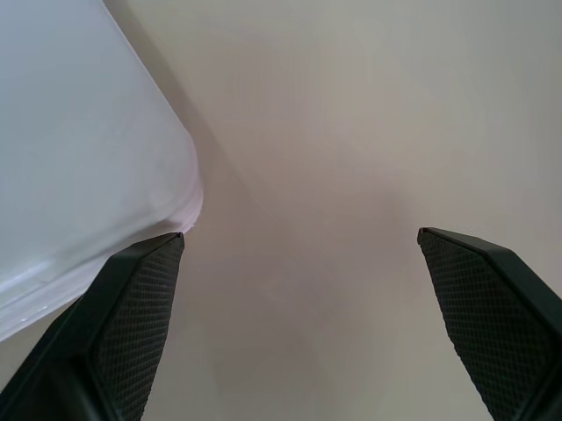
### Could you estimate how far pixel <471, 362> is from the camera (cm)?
8 cm

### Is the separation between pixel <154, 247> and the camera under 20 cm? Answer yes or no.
yes

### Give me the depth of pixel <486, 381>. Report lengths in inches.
3 in

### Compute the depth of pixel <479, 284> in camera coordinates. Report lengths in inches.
3 in

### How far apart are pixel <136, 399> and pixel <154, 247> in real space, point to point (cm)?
3 cm

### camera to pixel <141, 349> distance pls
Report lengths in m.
0.07 m

